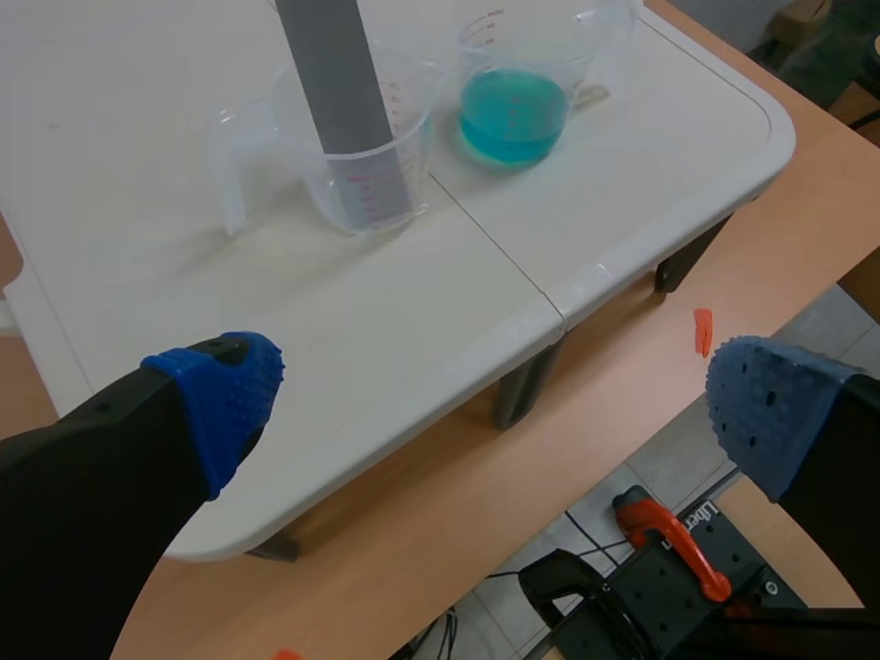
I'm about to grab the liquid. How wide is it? 7.1 centimetres.
